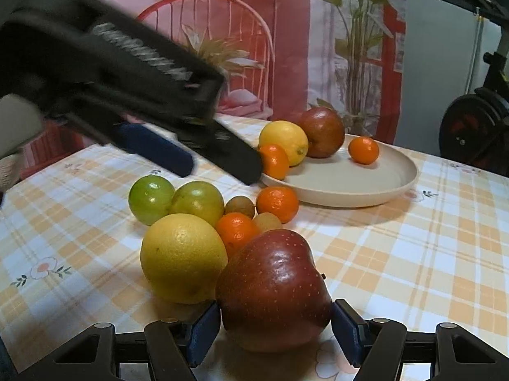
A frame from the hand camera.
1. Before I do anything, I need to know how wide the dark red apple at column 272, row 295 is. Answer in a sentence.
A grasp on the dark red apple at column 272, row 295 requires a jaw opening of about 4 centimeters.
2. Which is the far one, the large yellow fruit at column 183, row 252 or the dark red apple at column 272, row 295? Answer in a sentence.
Of the large yellow fruit at column 183, row 252 and the dark red apple at column 272, row 295, the one with the larger depth is the large yellow fruit.
3. How far into the scene is the beige plate, counting from the camera? Answer in a sentence.
The camera depth at the beige plate is 34 centimeters.
